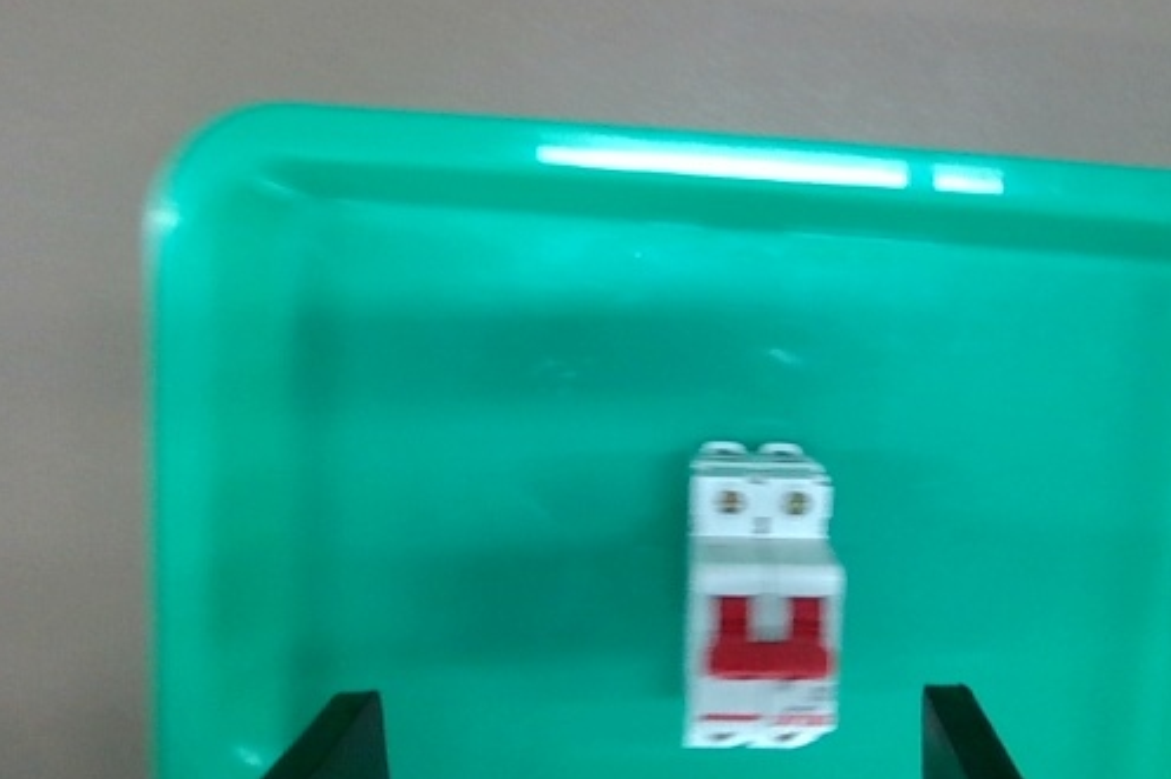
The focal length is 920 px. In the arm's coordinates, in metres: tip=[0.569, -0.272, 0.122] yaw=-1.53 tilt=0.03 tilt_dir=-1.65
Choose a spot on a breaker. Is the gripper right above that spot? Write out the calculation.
Breaker: at (763, 570)
Going straight down, the gripper lands at: (661, 516)
Gap right in the image ≈ 0.026 m
Gap up in the image ≈ 0.003 m
Image right, in the arm's axes = (cos(yaw), sin(yaw)) = (cos(-1.53), sin(-1.53)) = (0.041, -0.999)
Image up, in the arm's axes = (-sin(yaw), cos(yaw)) = (0.999, 0.041)
Move = gap right · image right + gap up · image up = 0.026 · (0.041, -0.999) + 0.003 · (0.999, 0.041) = (0.004, -0.026) m
New position = tip + move = (0.569, -0.272) + (0.004, -0.026) = (0.573, -0.298) m
Distance to move = √(0.004² + (-0.026)²) = 0.026 m
Lined up (within 0.02 m)? 0.026 ≥ 0.02, so no
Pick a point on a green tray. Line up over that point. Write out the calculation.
Green tray: at (454, 343)
Going straight down, the gripper lands at: (661, 516)
Gap right in the image ≈ -0.061 m
Gap up in the image ≈ 0.056 m
Image right, in the arm's axes = (cos(yaw), sin(yaw)) = (cos(-1.53), sin(-1.53)) = (0.041, -0.999)
Image up, in the arm's axes = (-sin(yaw), cos(yaw)) = (0.999, 0.041)
Move = gap right · image right + gap up · image up = -0.061 · (0.041, -0.999) + 0.056 · (0.999, 0.041) = (0.053, 0.063) m
New position = tip + move = (0.569, -0.272) + (0.053, 0.063) = (0.622, -0.209) m
Distance to move = √(0.053² + 0.063²) = 0.082 m
Lined up already (within 0.02 m)? 0.082 ≥ 0.02, so no
